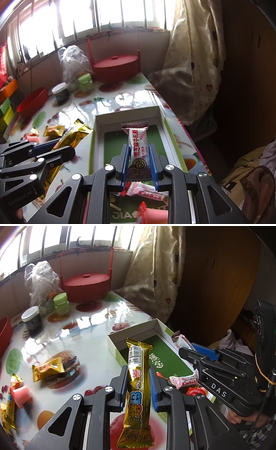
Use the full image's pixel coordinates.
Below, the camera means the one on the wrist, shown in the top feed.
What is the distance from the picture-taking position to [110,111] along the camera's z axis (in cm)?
29.4

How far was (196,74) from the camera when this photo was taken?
48.2cm

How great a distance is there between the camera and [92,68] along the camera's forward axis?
1.465 feet

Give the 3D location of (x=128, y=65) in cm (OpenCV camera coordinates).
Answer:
(-3.8, -19.2, 41.6)

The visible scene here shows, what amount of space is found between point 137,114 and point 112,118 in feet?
0.186

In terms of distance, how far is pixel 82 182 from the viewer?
0.058 m

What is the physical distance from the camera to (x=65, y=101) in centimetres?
36.9

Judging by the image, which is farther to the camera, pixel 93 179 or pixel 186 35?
pixel 186 35

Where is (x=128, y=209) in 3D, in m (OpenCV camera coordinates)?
(-0.016, 0.149, 0.117)

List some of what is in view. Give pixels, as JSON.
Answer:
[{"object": "window", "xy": [111, 13]}]

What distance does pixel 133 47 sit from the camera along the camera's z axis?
570mm

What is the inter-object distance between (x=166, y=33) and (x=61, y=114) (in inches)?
28.67

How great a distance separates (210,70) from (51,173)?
66.7 cm

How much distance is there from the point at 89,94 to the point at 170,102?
427 mm

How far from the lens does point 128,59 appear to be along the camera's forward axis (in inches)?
17.07

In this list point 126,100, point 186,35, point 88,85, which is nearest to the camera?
point 126,100

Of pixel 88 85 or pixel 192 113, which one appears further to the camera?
pixel 192 113

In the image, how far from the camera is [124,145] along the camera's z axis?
112 millimetres
